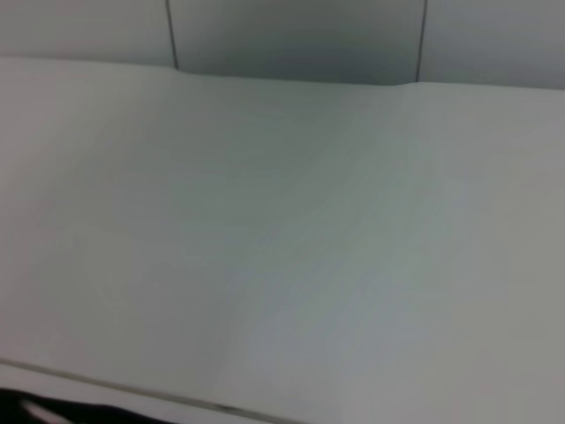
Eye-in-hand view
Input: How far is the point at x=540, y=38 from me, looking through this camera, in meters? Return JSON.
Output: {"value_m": 0.755}
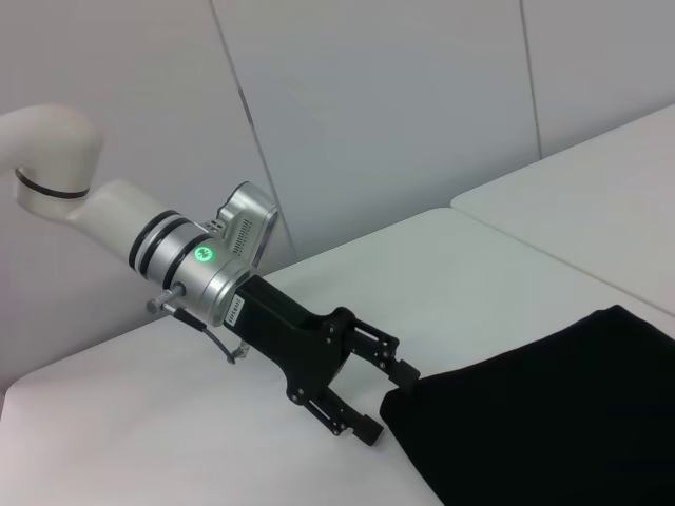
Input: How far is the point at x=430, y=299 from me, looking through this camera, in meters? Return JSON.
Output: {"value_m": 0.670}
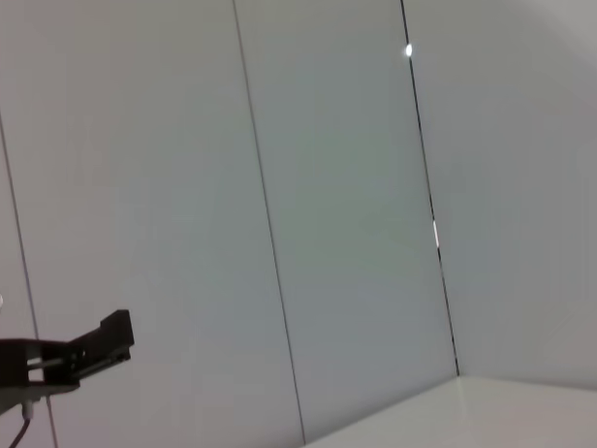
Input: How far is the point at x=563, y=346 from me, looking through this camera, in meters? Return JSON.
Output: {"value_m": 1.049}
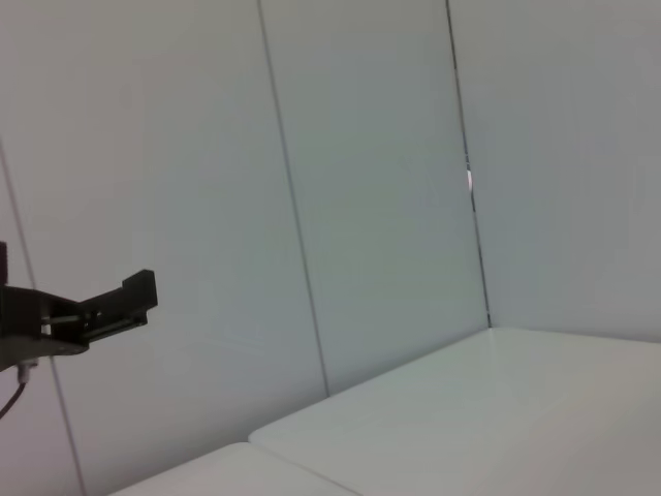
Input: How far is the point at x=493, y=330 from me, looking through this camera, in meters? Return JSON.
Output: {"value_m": 1.222}
